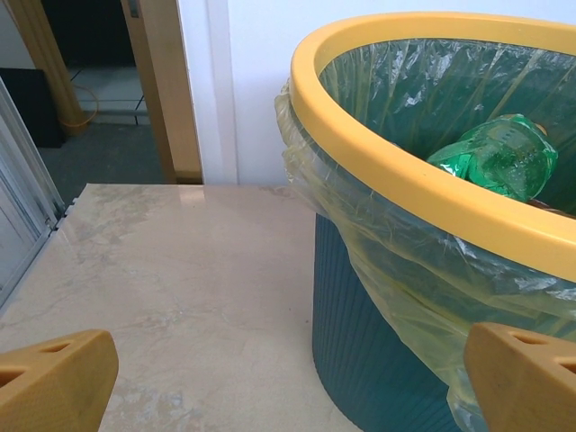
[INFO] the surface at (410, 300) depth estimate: 150 mm
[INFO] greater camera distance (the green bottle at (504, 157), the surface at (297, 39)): the surface at (297, 39)
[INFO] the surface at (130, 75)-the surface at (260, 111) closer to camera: the surface at (260, 111)
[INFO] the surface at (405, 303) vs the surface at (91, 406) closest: the surface at (91, 406)
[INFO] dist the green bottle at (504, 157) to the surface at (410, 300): 115 mm
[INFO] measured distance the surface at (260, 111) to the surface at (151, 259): 273 mm
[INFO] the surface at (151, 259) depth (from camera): 474 mm
